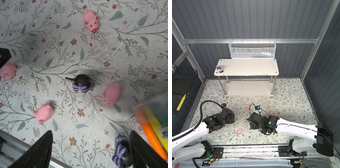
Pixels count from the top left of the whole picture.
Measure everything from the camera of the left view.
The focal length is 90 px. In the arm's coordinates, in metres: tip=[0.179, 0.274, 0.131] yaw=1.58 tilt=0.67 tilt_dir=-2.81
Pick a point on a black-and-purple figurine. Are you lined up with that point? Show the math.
Black-and-purple figurine: pixel (121, 152)
Going straight down, the gripper lands at: (103, 114)
Offset right in the picture ≈ 0.034 m
Offset up in the picture ≈ -0.042 m
Picture right, in the arm's axes = (cos(yaw), sin(yaw)) = (cos(1.58), sin(1.58)) = (-0.009, 1.000)
Picture up, in the arm's axes = (-sin(yaw), cos(yaw)) = (-1.000, -0.009)
Move = offset right × picture right + offset up × picture up = 0.034 × (-0.009, 1.000) + (-0.042) × (-1.000, -0.009) = (0.042, 0.034) m
Goal = tip + move = (0.179, 0.274) + (0.042, 0.034) = (0.221, 0.308) m
Length of the move = √(0.042² + 0.034²) = 0.054 m
Lined up (within 0.02 m)? 0.054 ≥ 0.02, so no
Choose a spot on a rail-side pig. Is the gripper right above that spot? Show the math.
Rail-side pig: pixel (43, 112)
Going straight down, the gripper lands at: (103, 114)
Offset right in the picture ≈ -0.132 m
Offset up in the picture ≈ 0.004 m
Picture right, in the arm's axes = (cos(yaw), sin(yaw)) = (cos(1.58), sin(1.58)) = (-0.009, 1.000)
Picture up, in the arm's axes = (-sin(yaw), cos(yaw)) = (-1.000, -0.009)
Move = offset right × picture right + offset up × picture up = -0.132 × (-0.009, 1.000) + 0.004 × (-1.000, -0.009) = (-0.003, -0.132) m
Goal = tip + move = (0.179, 0.274) + (-0.003, -0.132) = (0.176, 0.142) m
Length of the move = √((-0.003)² + (-0.132)²) = 0.132 m
Lined up (within 0.02 m)? 0.132 ≥ 0.02, so no
